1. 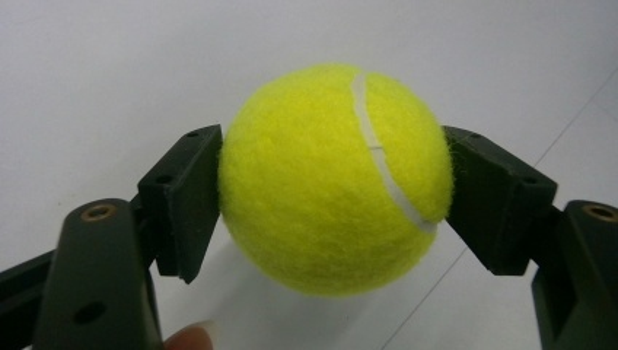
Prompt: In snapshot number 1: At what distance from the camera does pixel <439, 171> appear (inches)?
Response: Approximately 2.8 in.

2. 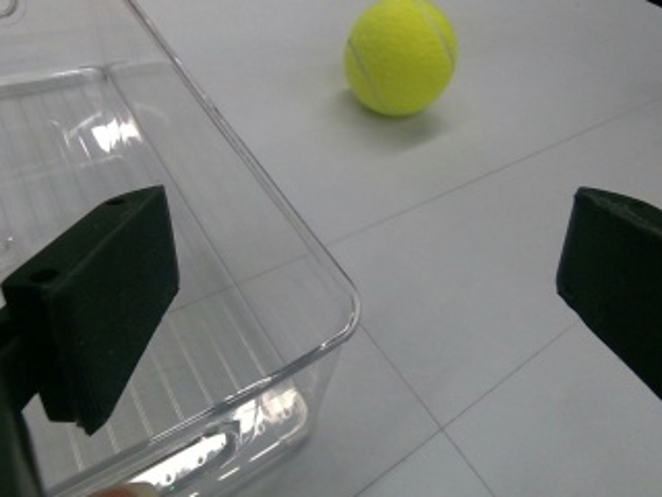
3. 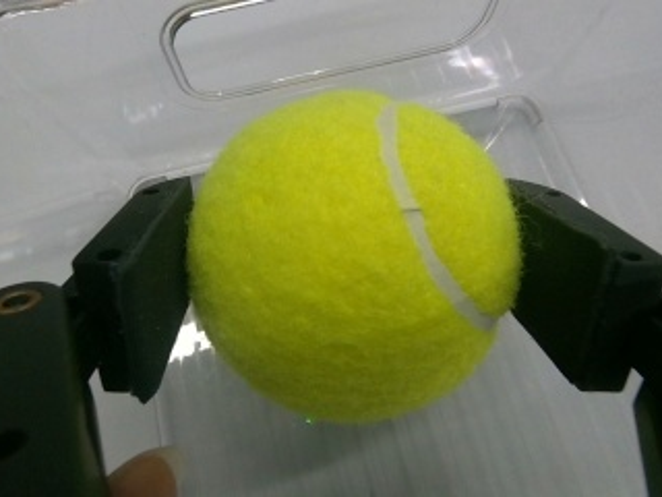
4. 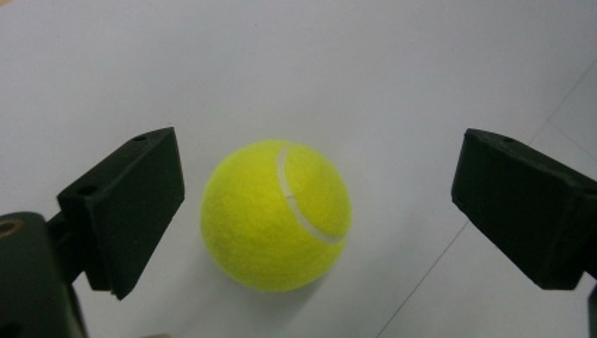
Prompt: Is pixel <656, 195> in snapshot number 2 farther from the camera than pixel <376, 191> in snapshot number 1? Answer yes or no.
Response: Yes.

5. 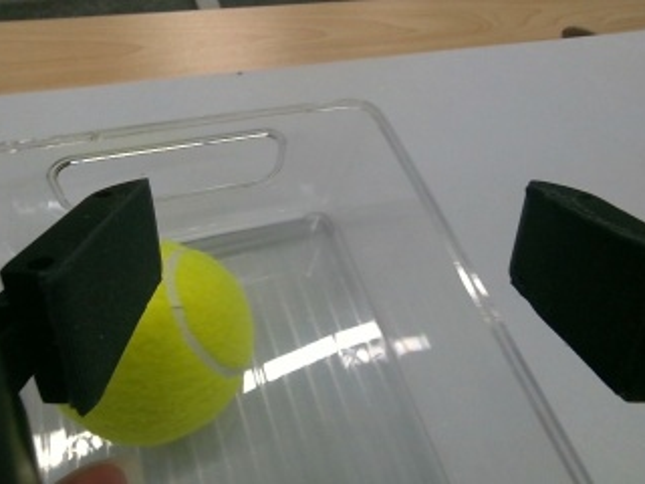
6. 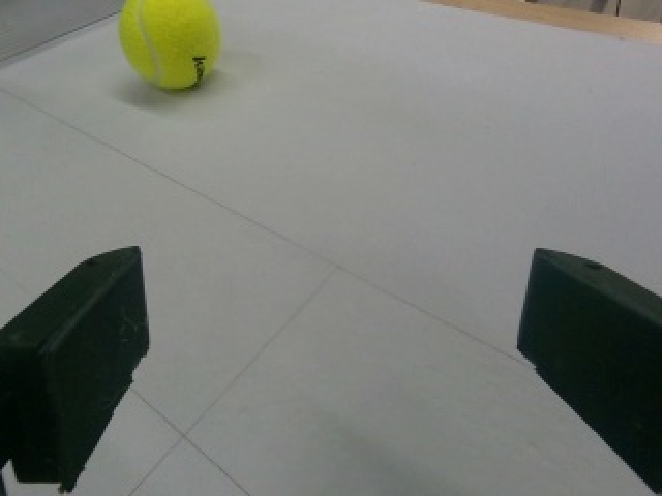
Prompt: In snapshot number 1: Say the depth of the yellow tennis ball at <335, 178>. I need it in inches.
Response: Approximately 2.3 in.

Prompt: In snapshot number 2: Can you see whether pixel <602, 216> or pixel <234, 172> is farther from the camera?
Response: Pixel <234, 172>.

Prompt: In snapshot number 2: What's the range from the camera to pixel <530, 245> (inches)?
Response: Approximately 9.1 in.

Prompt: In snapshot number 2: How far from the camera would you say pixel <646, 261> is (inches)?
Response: Approximately 2.9 in.

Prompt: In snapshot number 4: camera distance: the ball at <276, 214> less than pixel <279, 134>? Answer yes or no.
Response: Yes.

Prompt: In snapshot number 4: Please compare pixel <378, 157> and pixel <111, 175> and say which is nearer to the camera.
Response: Pixel <111, 175>.

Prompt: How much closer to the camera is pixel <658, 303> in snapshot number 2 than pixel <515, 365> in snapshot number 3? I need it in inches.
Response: 2.6 in.

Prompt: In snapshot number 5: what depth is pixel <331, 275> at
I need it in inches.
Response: Approximately 8.4 in.

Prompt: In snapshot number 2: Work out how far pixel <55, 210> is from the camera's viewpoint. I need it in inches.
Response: Approximately 7.8 in.

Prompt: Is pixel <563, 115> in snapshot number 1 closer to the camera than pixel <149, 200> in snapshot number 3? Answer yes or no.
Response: No.

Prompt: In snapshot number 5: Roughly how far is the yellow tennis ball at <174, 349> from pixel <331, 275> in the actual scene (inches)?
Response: Approximately 4.0 in.

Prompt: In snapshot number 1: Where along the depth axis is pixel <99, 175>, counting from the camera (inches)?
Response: Approximately 6.2 in.

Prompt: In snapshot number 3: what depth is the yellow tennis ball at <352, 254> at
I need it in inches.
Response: Approximately 2.4 in.

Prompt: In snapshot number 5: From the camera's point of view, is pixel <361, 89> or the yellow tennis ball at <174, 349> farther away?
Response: Pixel <361, 89>.

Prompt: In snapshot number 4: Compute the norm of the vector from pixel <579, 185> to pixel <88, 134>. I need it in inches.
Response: Approximately 8.3 in.

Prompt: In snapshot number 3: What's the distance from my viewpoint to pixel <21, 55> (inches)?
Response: Approximately 6.9 in.

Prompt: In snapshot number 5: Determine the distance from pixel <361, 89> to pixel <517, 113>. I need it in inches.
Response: Approximately 4.5 in.

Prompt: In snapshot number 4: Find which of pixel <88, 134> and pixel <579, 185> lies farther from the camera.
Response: Pixel <88, 134>.

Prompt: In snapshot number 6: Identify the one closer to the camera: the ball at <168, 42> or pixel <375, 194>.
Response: Pixel <375, 194>.

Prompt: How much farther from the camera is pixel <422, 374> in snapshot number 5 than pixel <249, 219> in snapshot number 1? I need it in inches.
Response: 5.0 in.

